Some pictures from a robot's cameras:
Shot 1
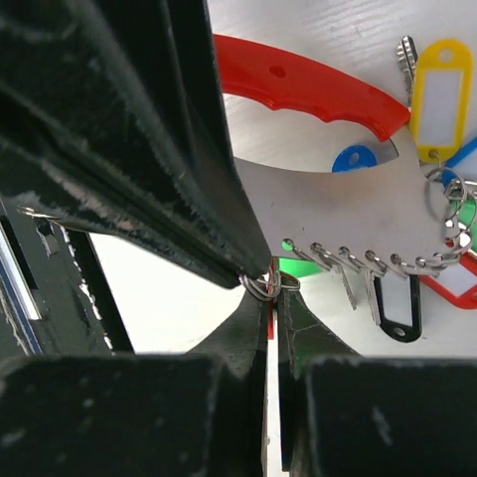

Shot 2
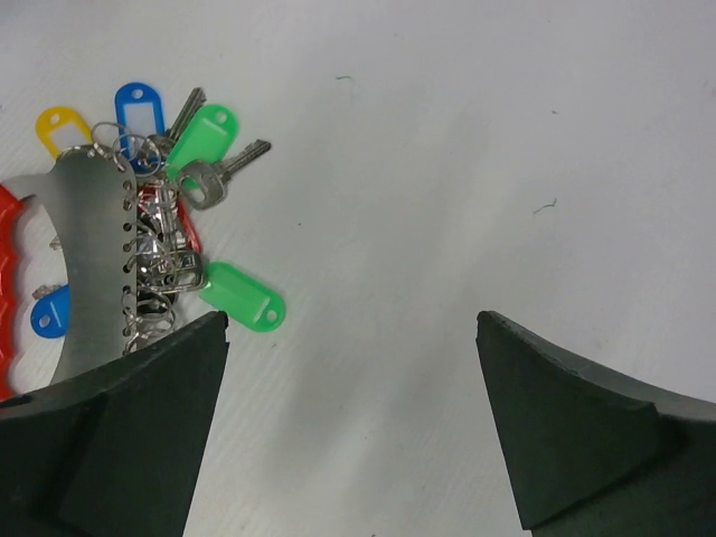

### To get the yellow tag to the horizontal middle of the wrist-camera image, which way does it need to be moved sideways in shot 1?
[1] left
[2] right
1

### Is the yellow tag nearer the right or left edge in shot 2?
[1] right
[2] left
2

